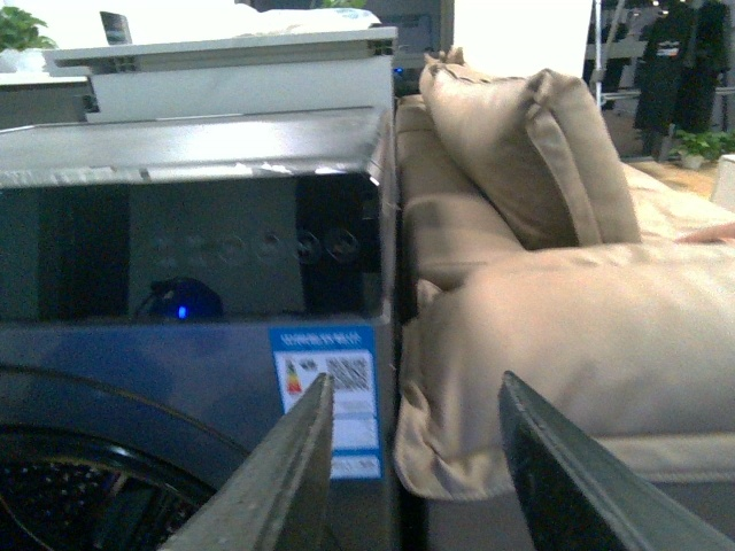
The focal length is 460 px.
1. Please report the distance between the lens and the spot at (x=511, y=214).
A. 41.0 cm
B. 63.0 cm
B
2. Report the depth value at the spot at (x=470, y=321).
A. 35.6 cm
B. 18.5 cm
A
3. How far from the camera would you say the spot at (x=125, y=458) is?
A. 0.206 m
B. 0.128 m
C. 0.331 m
C
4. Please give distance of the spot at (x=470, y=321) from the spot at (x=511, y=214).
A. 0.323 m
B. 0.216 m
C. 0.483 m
A
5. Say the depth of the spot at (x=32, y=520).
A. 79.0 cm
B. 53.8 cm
B
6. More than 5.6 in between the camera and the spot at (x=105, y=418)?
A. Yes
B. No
A
